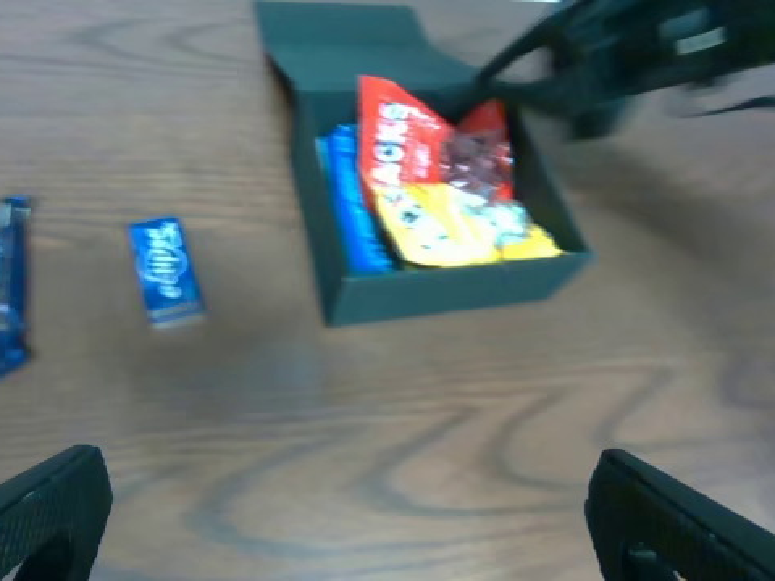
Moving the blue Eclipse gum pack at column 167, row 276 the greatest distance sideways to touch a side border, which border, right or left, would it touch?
right
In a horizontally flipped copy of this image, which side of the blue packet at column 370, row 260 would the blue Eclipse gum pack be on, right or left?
right
